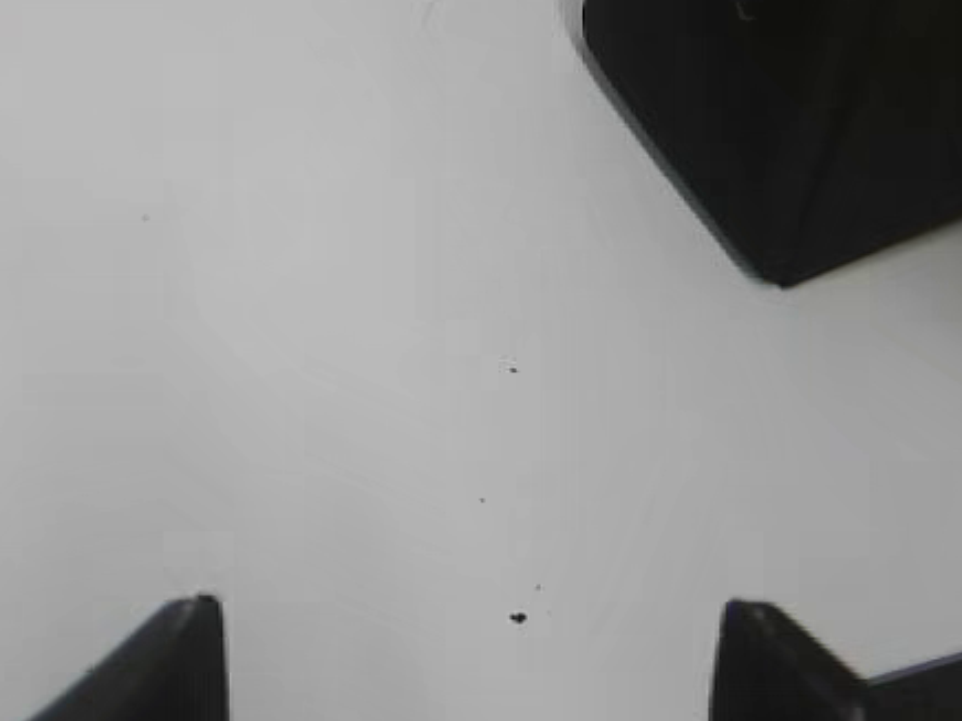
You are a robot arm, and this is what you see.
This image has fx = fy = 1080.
Question: I need the approach-axis distance from the fingertips to the bag at pixel column 821, row 71. In inches, please.
Answer: 10.0

Question: Determine the left-right offset of the bag at pixel column 821, row 71 from the fingertips. In inches, please. Positive means right.
Answer: +4.5

